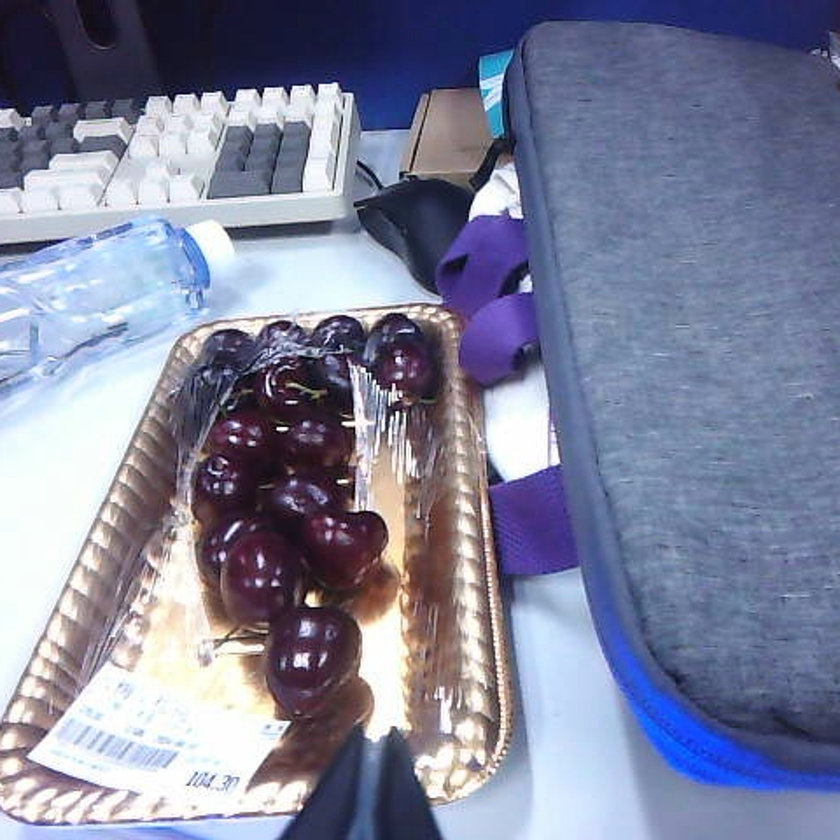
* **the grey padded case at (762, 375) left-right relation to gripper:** right
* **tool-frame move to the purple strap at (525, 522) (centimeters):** 3 to the right; 9 down; 15 forward
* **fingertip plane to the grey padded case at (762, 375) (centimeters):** 15
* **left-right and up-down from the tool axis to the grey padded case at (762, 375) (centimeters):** 10 to the right; 3 down
